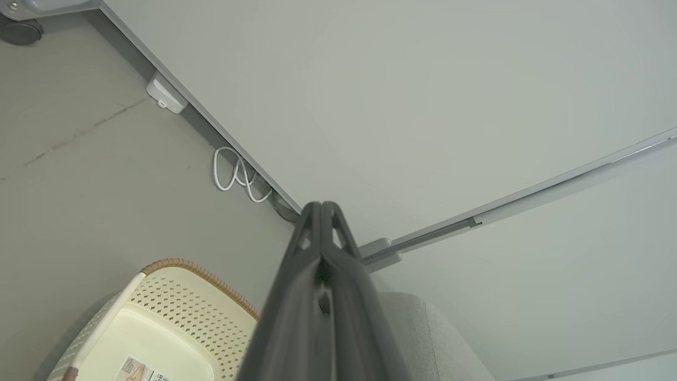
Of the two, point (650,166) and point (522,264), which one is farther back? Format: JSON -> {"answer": "point (522,264)"}
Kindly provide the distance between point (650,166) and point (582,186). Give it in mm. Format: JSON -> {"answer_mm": 154}
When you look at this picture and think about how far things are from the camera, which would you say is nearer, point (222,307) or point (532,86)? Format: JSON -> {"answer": "point (222,307)"}
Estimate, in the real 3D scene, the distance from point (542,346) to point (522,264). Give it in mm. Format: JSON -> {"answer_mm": 564}
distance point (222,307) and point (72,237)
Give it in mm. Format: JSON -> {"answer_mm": 256}
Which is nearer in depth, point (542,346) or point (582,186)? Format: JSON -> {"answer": "point (582,186)"}
